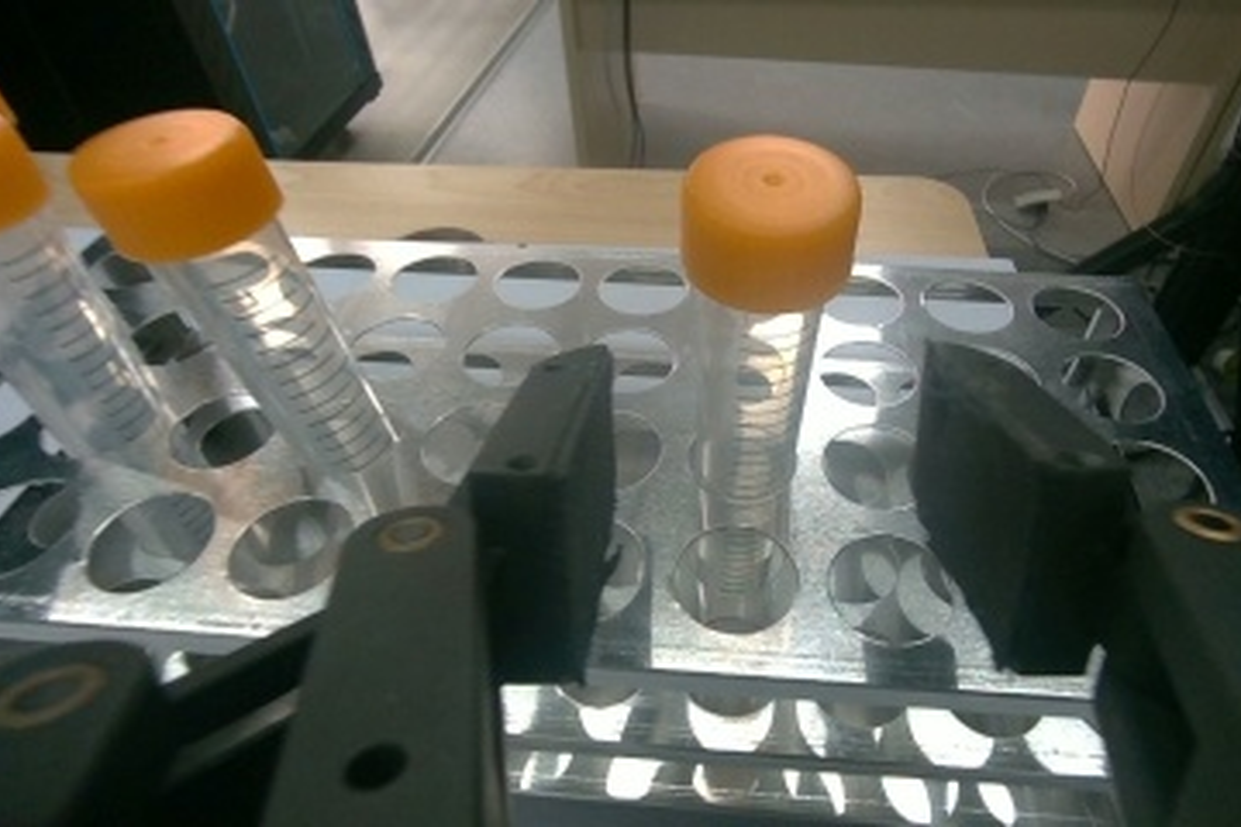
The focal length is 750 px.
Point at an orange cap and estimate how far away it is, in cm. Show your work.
Pixel: (174, 180)
Edges: (97, 222), (254, 144)
Size in pixels = sqrt((254 - 97)^2 + (222 - 144)^2) = 175 px
Physical size: about 2.1 cm
Depth = focal length * physical size / size in pixels = 750 * 2.1 / 175 = 9.0 cm
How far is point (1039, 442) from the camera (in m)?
0.076
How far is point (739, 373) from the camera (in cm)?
10.2
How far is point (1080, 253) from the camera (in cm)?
154.8
